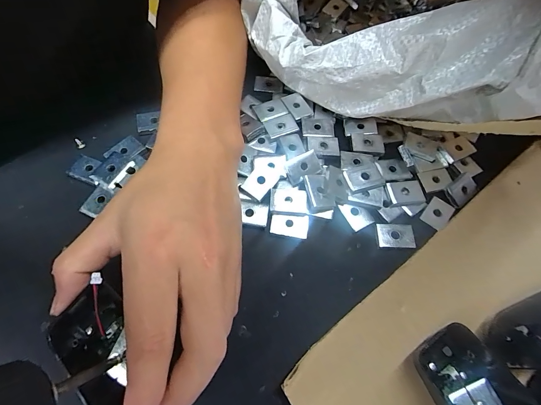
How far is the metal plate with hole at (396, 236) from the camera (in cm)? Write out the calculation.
Endpoints: (377, 235), (414, 236)
True size ≈ 2.8 cm
Apparent size = sqrt((414 - 377)^2 + (236 - 235)^2) = 37 px
Focal length ≈ 290 px
Depth = focal length * true size / apparent size = 290 * 2.8 / 37 = 21.9 cm
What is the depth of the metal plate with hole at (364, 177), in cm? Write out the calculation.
Endpoints: (346, 182), (380, 172)
True size ≈ 2.8 cm
Apparent size = sqrt((380 - 346)^2 + (182 - 172)^2) = 35 px
Depth = focal length * true size / apparent size = 290 * 2.8 / 35 = 23.2 cm
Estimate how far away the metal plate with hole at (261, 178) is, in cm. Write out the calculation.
Endpoints: (276, 160), (250, 196)
True size ≈ 3.4 cm
Apparent size = sqrt((276 - 250)^2 + (196 - 160)^2) = 44 px
Depth = focal length * true size / apparent size = 290 * 3.4 / 44 = 22.4 cm
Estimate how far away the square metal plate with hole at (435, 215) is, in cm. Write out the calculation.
Endpoints: (445, 202), (429, 225)
True size ≈ 2.3 cm
Apparent size = sqrt((445 - 429)^2 + (225 - 202)^2) = 28 px
Depth = focal length * true size / apparent size = 290 * 2.3 / 28 = 23.8 cm
